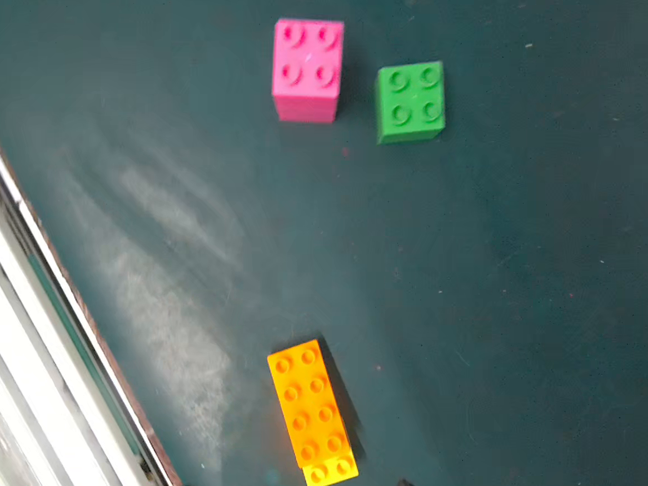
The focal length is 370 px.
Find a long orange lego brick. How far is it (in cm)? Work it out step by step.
Pixel: (313, 421)
Endpoints: (285, 423), (337, 407)
Size in pixels = sqrt((337 - 285)^2 + (423 - 407)^2) = 54 px
Physical size ≈ 3.2 cm
Depth = focal length * physical size / size in pixels = 370 * 3.2 / 54 = 21.9 cm
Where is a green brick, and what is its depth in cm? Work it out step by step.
Pixel: (409, 86)
Endpoints: (376, 105), (444, 100)
Size in pixels = sqrt((444 - 376)^2 + (105 - 100)^2) = 68 px
Physical size ≈ 3.6 cm
Depth = focal length * physical size / size in pixels = 370 * 3.6 / 68 = 19.6 cm
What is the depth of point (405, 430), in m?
0.237
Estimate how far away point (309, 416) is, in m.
0.221
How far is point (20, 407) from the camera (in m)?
0.245
